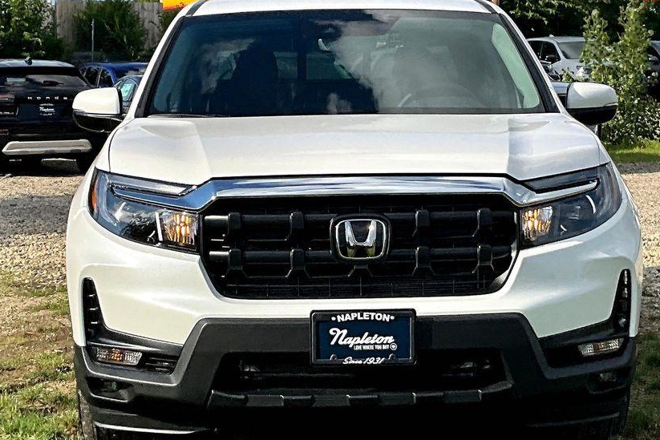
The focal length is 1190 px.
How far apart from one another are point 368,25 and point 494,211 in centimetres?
173

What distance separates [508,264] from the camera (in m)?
3.74

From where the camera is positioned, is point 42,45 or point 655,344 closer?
point 655,344

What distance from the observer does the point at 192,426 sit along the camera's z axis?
12.7 feet

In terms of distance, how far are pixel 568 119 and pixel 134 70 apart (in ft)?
60.4

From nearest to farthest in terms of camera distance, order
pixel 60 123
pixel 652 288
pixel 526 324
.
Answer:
1. pixel 526 324
2. pixel 652 288
3. pixel 60 123

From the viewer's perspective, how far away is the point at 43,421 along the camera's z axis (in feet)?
15.9

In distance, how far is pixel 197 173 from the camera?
378cm

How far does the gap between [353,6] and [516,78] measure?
2.71 feet

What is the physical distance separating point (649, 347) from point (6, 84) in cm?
1199

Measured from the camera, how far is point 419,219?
12.1 feet

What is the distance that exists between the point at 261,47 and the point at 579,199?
1.80 metres

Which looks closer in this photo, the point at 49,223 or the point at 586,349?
the point at 586,349

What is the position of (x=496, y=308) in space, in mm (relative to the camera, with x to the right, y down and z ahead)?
(513, 275, 3654)

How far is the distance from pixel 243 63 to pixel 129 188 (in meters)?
1.32

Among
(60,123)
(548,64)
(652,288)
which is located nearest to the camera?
(652,288)

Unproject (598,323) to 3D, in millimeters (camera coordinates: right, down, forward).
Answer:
(868, 334, 3810)

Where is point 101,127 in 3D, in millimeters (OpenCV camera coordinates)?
(-1057, -426, 5505)

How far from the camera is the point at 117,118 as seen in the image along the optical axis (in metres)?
5.32

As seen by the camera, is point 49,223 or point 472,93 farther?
point 49,223

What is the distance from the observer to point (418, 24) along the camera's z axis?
528cm

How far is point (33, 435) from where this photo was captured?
4.65 meters

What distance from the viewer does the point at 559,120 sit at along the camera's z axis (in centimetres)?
458
